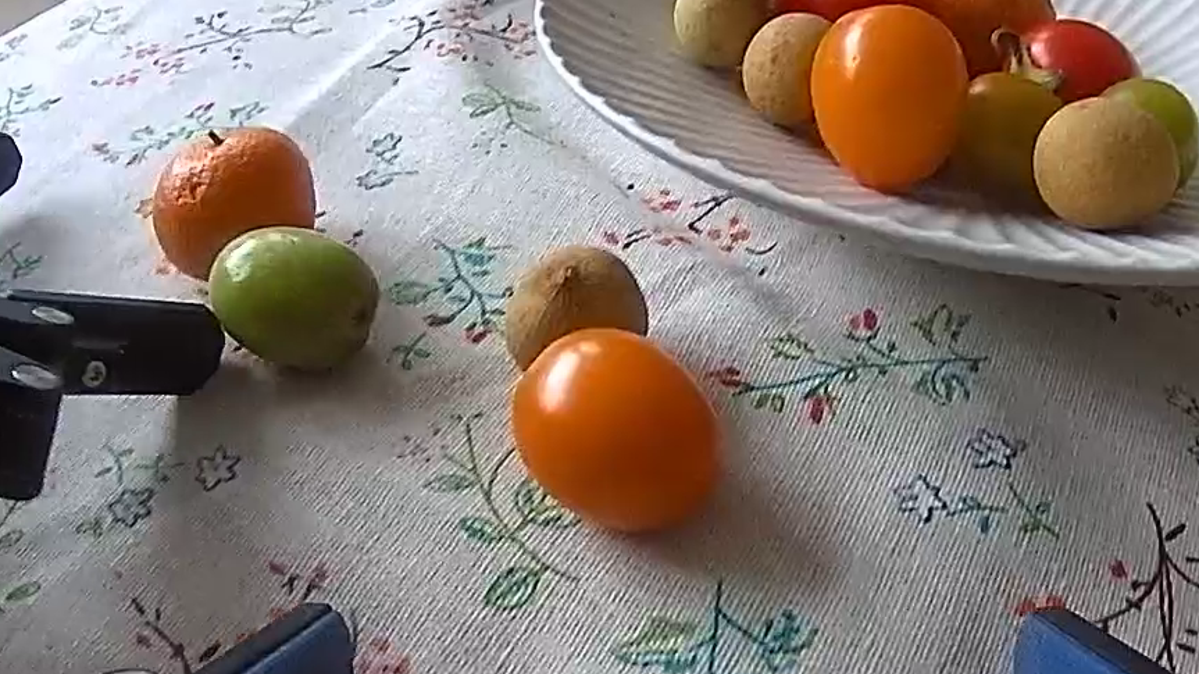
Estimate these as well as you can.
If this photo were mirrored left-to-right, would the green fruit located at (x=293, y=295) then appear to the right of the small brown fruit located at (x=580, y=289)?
yes
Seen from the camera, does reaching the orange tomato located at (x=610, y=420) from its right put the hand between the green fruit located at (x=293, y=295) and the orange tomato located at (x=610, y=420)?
no
